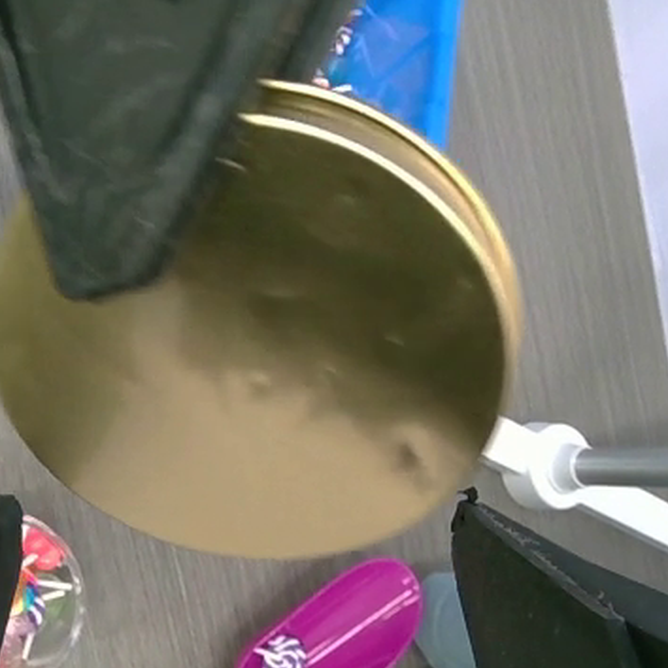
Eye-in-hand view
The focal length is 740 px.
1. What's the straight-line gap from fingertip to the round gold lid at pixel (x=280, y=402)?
4.1 centimetres from the fingertips.
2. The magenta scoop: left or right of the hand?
My answer: right.
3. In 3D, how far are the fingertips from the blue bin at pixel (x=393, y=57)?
It's 33.4 centimetres.
